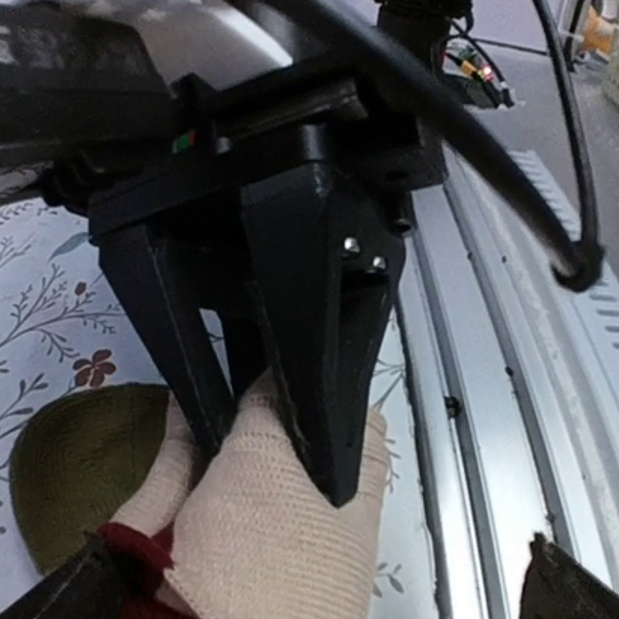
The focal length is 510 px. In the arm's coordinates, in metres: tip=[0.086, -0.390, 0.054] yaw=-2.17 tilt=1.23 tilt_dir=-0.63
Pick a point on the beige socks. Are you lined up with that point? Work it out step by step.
Beige socks: at (270, 556)
Spot straight below the gripper: (317, 583)
Offset right in the image ≈ -0.010 m
Offset up in the image ≈ 0.005 m
Image right, in the arm's axes = (cos(yaw), sin(yaw)) = (cos(-2.17), sin(-2.17)) = (-0.564, -0.826)
Image up, in the arm's axes = (-sin(yaw), cos(yaw)) = (0.826, -0.564)
Move = offset right × image right + offset up × image up = -0.010 × (-0.564, -0.826) + 0.005 × (0.826, -0.564) = (0.010, 0.005) m
Target = tip + move = (0.086, -0.390) + (0.010, 0.005) = (0.096, -0.385) m
Length of the move = √(0.010² + 0.005²) = 0.011 m
Lined up (within 0.02 m)? 0.011 < 0.02, so yes
